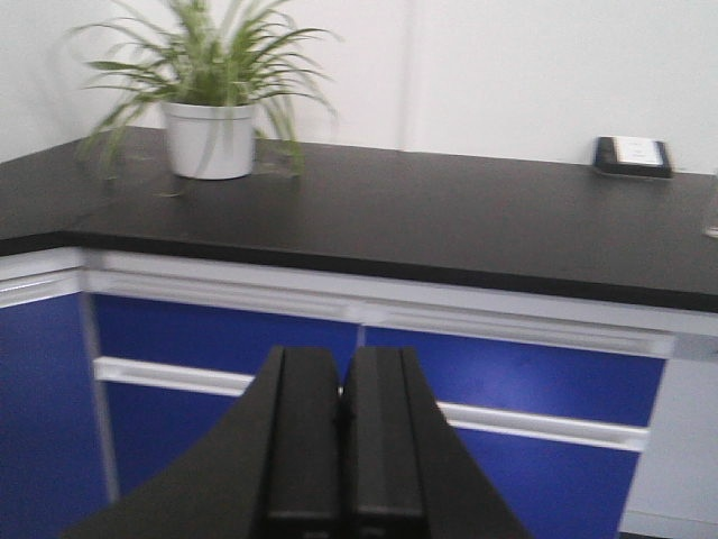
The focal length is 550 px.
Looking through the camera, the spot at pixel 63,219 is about 76.3 cm away.
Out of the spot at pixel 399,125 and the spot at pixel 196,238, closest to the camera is the spot at pixel 196,238.
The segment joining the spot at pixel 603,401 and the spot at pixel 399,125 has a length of 79.6 cm.
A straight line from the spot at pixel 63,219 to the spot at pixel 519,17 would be 100.7 cm long.
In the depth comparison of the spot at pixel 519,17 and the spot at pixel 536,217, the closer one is the spot at pixel 536,217.
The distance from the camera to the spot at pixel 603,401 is 74.9 cm.
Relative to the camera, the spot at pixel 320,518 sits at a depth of 7.4 cm.
